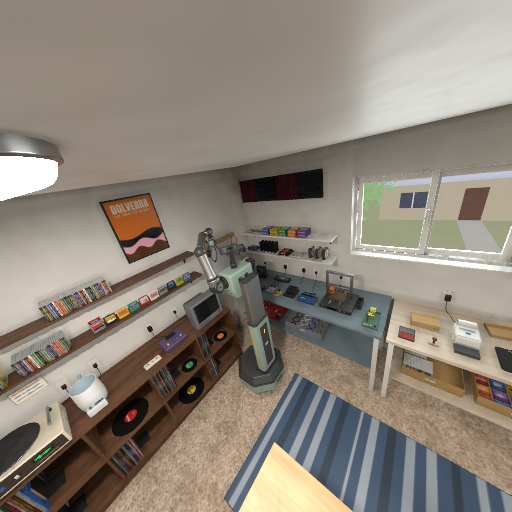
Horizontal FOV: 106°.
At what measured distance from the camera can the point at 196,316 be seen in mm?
2026

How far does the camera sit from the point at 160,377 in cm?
179.6

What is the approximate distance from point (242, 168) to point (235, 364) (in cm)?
267.0

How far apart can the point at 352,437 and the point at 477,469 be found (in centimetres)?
84.1

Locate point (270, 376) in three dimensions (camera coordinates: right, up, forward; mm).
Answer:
(159, -1322, 2089)

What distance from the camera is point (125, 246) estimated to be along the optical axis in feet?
5.879

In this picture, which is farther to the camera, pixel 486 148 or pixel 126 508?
pixel 126 508

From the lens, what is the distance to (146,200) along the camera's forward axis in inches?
73.96

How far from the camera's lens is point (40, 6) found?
121 millimetres

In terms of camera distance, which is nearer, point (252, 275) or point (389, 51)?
point (389, 51)

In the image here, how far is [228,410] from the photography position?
6.770ft

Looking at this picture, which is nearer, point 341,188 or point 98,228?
point 98,228

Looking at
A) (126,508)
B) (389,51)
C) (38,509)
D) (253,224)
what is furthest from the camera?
(253,224)

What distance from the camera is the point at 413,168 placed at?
1.576 m

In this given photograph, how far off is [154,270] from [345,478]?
238.2cm

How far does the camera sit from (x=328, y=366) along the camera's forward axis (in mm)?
2316

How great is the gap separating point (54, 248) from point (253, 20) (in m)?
2.003

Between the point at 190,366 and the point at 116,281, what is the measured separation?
3.920 ft

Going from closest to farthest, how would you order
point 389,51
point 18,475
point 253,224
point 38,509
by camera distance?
point 389,51, point 18,475, point 38,509, point 253,224

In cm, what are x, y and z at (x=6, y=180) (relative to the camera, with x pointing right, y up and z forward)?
(-40.8, 12.3, 31.1)

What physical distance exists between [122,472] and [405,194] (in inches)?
717.61

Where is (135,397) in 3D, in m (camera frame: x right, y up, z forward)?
(-1.205, -1.415, 1.903)

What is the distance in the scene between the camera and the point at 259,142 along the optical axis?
0.863m
